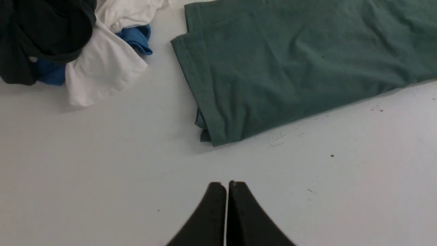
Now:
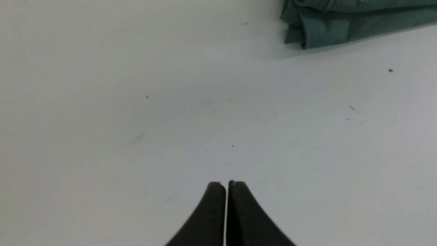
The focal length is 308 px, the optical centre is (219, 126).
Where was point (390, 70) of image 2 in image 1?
[331, 156]
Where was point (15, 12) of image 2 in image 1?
[35, 159]
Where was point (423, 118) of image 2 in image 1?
[362, 189]
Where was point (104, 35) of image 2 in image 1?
[113, 166]
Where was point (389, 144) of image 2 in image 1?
[342, 215]
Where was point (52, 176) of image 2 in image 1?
out of view
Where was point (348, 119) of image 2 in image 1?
[309, 201]
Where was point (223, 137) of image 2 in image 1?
hidden
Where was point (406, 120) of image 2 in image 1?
[351, 194]
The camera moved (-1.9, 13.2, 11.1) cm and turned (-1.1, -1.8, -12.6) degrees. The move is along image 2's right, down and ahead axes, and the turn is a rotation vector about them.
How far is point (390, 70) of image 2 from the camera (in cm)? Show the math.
Match in image 1: (331, 156)
Lens distortion: small
Without the rotation = (331, 156) rotated by (1.1, 1.8, 12.6) degrees = (333, 175)
Shift in y = 175 - 70 = 105 px
Pixels from centre = 175 - 126 = 49 px
Depth = (focal length * move down - pixels from centre * move ahead) / shift = (308 * 13.2 - 49 * 11.1) / 105 = (4065.6 - 543.9) / 105 = 3521.7 / 105 = 33.5 cm
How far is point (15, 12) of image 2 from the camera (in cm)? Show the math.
Match in image 1: (35, 159)
Lens distortion: small
Without the rotation = (35, 159) rotated by (1.1, 1.8, 12.6) degrees = (46, 113)
Shift in y = 113 - 12 = 101 px
Pixels from centre = 113 - 126 = -13 px
Depth = (focal length * move down - pixels from centre * move ahead) / shift = (308 * 13.2 - (-13) * 11.1) / 101 = (4065.6 - (-144.3)) / 101 = 4209.9 / 101 = 41.7 cm
